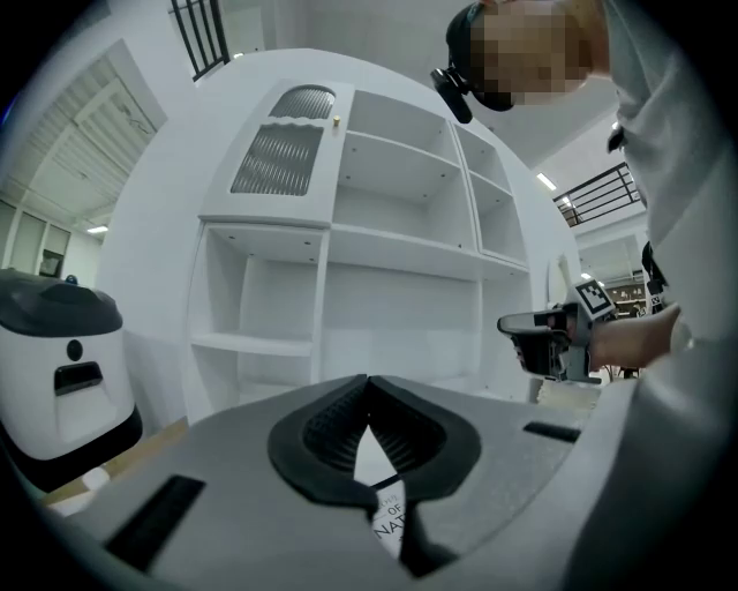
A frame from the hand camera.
Query: Depth to the surface at column 324, row 269, please. (in cm) Roughly is fine.
Result: 34 centimeters
Query: In this picture, how far from the camera is the surface at column 479, row 372 in cm? Roughly is fine.
Result: 70 centimeters
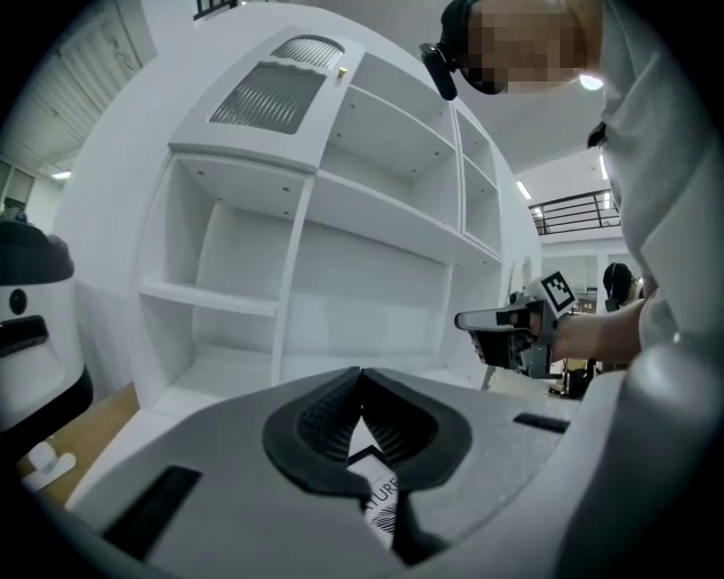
Query: Depth to the surface at column 415, row 164, please. (in cm) Roughly is fine.
Result: 56 centimeters
Query: In this picture, how far from the camera is the surface at column 399, row 146 in cm? Roughly is fine.
Result: 48 centimeters
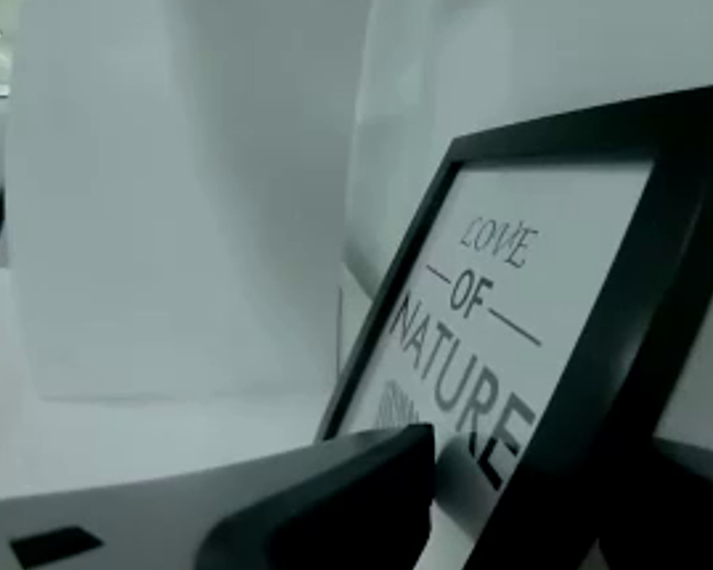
Query: Depth to the surface at column 666, row 194, please. (in cm) Roughly is fine.
Result: 7 centimeters
Query: In this picture, how far from the camera is the surface at column 208, row 277 in cm? Roughly is fine.
Result: 28 centimeters
